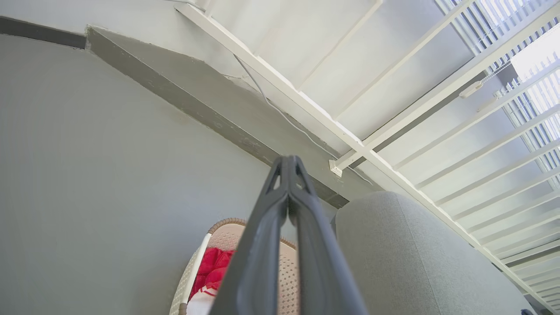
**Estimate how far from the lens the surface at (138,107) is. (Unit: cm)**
59.2 cm

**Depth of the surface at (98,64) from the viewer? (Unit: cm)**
58.7 cm

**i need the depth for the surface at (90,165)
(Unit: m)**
0.433 m

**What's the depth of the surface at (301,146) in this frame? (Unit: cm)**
91.7 cm

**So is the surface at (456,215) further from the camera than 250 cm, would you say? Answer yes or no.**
no

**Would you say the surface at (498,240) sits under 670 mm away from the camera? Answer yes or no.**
no

